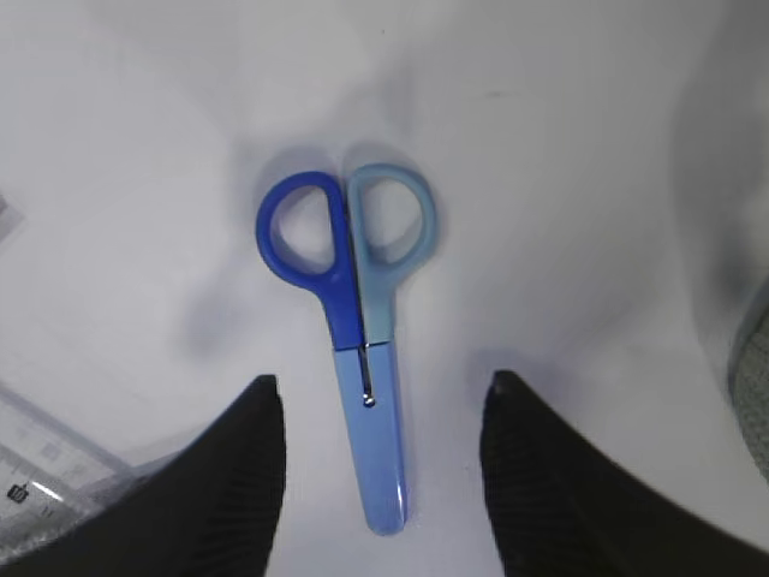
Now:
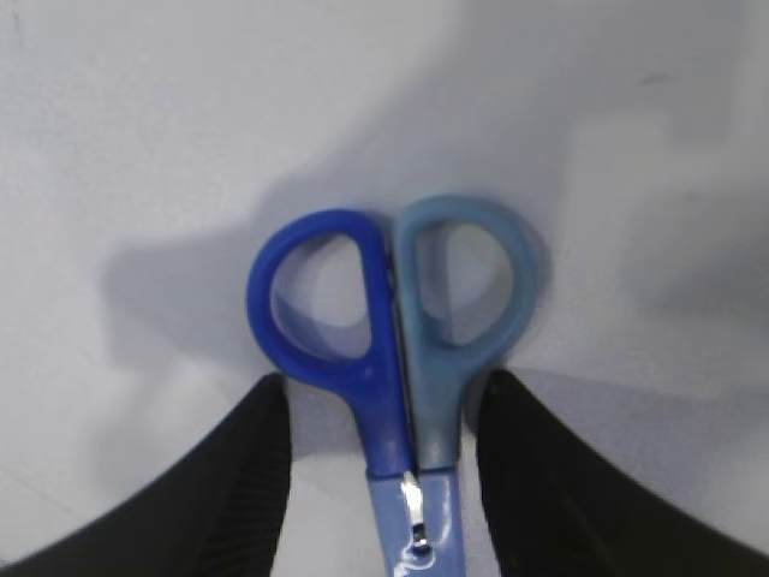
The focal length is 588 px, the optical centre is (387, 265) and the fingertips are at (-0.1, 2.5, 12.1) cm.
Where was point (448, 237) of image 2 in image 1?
[382, 193]
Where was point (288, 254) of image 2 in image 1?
[281, 201]
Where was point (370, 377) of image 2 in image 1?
[336, 280]
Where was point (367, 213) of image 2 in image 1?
[330, 176]
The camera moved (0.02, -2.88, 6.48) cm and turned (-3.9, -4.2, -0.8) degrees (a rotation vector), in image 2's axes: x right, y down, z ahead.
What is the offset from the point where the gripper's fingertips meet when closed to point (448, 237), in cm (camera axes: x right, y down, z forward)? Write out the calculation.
Same point in image 1: (382, 193)
Lens distortion: small
With the camera's turn undone = (382, 193) rotated by (3.9, 4.2, 0.8) degrees = (427, 152)
Disparity in y = 152 − 237 = -85 px
Pixels from centre = 152 − 265 = -113 px
Depth = (focal length × move down − pixels from centre × move ahead) / disparity = (588 × (-2.88) − (-113) × 6.48) / (-85) = (-1693.44 − (-732.24)) / (-85) = -961.2 / (-85) = 11.3 cm
Right of the camera = (x − centre x) × depth / focal length = (448 − 387) × 11.3 / 588 = 1.2 cm
Down from the camera = (y − centre y) × depth / focal length = (237 − 265) × 11.3 / 588 = -0.5 cm
From the fingertips = (right, down, depth) − fingertips = (1.2, -0.5, 11.3) − (-0.1, 2.5, 12.1) = (1.3, -3.0, -0.8) cm
Between the fingers? no
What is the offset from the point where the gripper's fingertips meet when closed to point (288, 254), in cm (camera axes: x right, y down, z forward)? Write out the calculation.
Same point in image 1: (281, 201)
Lens distortion: small
With the camera's turn undone = (281, 201) rotated by (3.9, 4.2, 0.8) degrees = (325, 160)
Disparity in y = 160 − 254 = -94 px
Pixels from centre = 160 − 265 = -105 px
Depth = (focal length × move down − pixels from centre × move ahead) / disparity = (588 × (-2.88) − (-105) × 6.48) / (-94) = (-1693.44 − (-680.4)) / (-94) = -1013.04 / (-94) = 10.8 cm
Right of the camera = (x − centre x) × depth / focal length = (288 − 387) × 10.8 / 588 = -1.8 cm
Down from the camera = (y − centre y) × depth / focal length = (254 − 265) × 10.8 / 588 = -0.2 cm
From the fingertips = (right, down, depth) − fingertips = (-1.8, -0.2, 10.8) − (-0.1, 2.5, 12.1) = (-1.7, -2.7, -1.3) cm
Between the fingers? no
